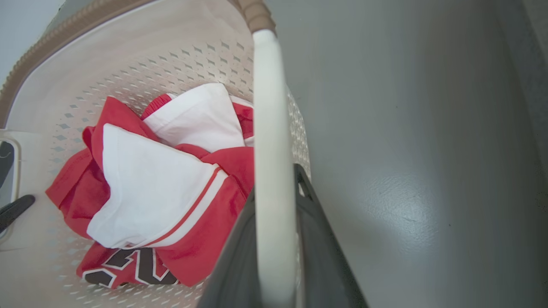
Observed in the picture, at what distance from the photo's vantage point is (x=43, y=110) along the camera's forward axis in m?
0.188

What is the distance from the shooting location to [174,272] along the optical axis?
0.630 ft

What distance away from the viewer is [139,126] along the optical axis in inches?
7.57

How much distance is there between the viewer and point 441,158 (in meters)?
0.176

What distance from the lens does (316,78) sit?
0.220 meters

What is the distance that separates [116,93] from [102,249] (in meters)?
0.155

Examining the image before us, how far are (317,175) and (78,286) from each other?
0.839ft

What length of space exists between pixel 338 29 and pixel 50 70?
0.266 metres

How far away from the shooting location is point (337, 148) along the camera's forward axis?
207 mm

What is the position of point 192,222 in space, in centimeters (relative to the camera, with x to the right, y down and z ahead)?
(-7.2, 6.1, 18.3)

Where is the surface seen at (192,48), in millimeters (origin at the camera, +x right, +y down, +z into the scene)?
(-64, -81, 161)

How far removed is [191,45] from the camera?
0.522 feet

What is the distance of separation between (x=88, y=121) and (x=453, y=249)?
36.7cm

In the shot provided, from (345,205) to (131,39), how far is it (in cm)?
22.6

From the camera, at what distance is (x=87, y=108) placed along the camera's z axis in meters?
0.206

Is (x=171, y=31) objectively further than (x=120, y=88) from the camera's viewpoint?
No

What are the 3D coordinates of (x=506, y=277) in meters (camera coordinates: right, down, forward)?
(0.183, 0.099, 0.154)

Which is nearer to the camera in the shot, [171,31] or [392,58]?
[171,31]

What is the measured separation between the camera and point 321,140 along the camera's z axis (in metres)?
0.213

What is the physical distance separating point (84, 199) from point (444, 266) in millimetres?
341

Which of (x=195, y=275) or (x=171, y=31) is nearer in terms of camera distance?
(x=171, y=31)
